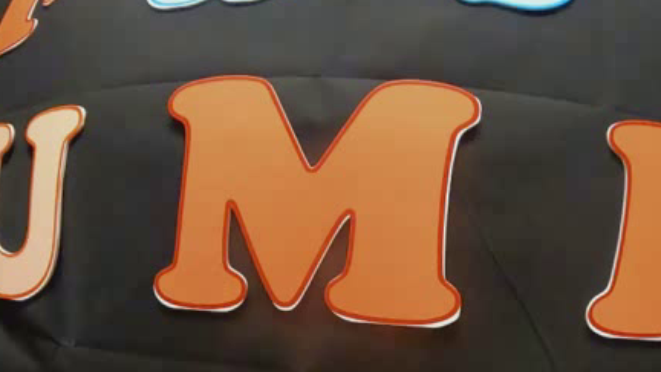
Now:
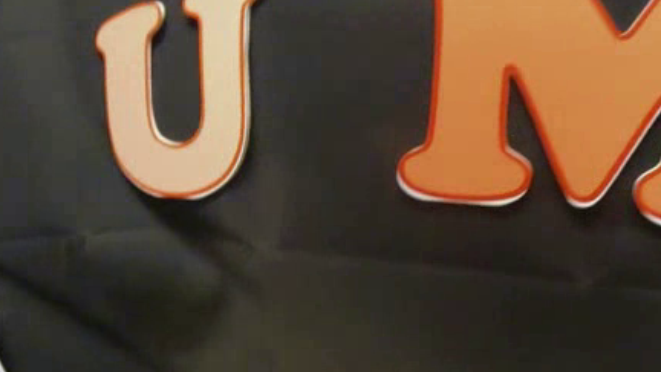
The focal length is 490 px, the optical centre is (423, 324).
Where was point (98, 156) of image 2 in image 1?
out of view
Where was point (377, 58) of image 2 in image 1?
[145, 193]
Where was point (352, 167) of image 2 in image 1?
[131, 277]
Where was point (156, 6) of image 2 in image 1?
[8, 129]
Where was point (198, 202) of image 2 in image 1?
[20, 304]
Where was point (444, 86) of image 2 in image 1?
[187, 216]
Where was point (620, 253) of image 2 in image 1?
[328, 345]
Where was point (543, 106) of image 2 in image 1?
[253, 231]
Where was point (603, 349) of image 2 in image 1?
out of view
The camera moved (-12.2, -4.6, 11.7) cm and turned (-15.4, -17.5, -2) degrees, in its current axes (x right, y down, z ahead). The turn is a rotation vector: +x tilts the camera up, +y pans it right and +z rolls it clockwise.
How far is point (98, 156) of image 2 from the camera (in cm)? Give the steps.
Same point in image 1: out of view, so can't triangulate
Depth by eye ≈ 53.0 cm
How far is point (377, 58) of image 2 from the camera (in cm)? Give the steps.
Same point in image 1: (145, 193)
Lens distortion: too large to triangulate
Depth by eye ≈ 37.6 cm
